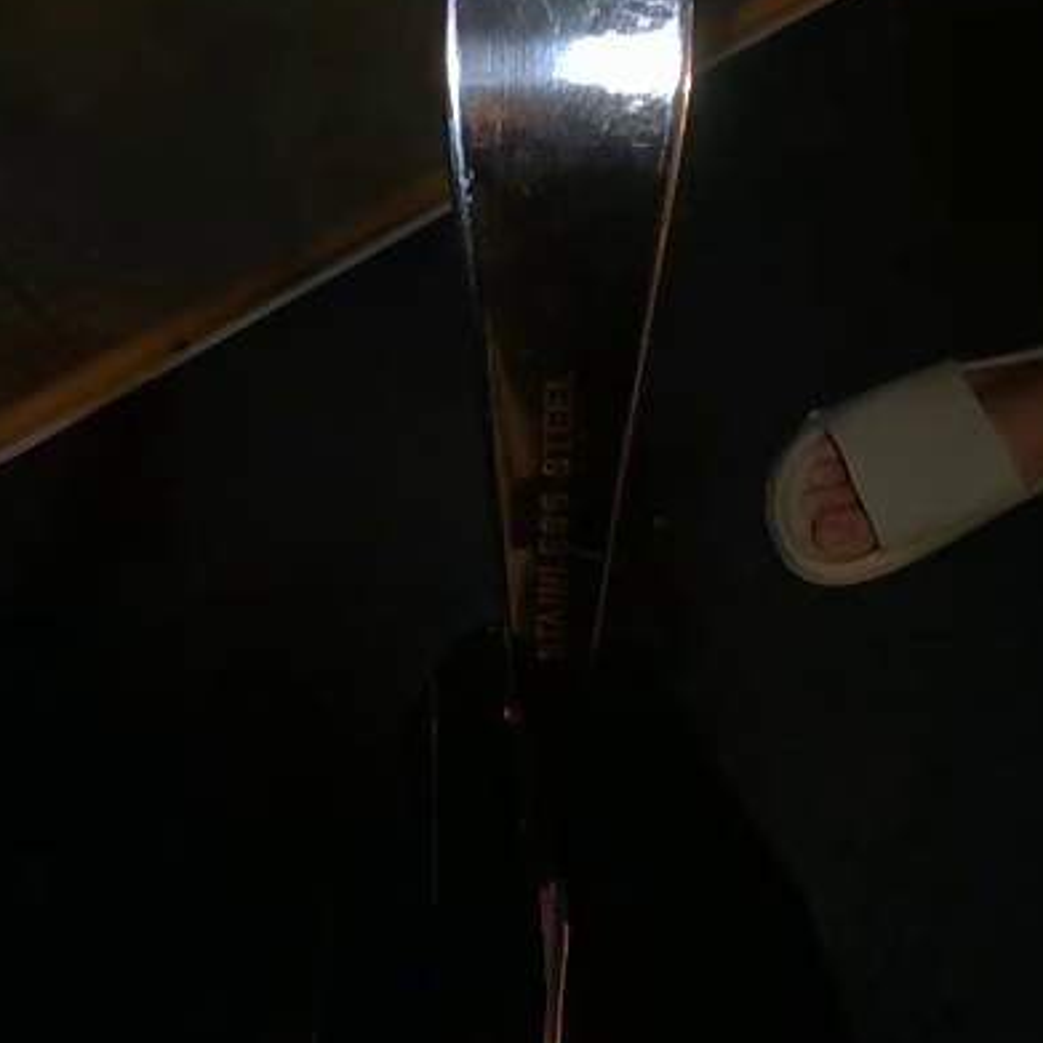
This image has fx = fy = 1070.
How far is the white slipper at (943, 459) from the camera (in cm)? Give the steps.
Real size ≈ 10.1 cm
Opposite edges: (904, 380), (977, 526)
Apparent size = √((977 - 904)² + (526 - 380)²) = 163 px
Depth = focal length × real size / apparent size = 1070 × 10.1 / 163 = 66.3 cm
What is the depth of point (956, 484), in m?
0.653
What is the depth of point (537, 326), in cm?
7.8
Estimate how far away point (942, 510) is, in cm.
65.3
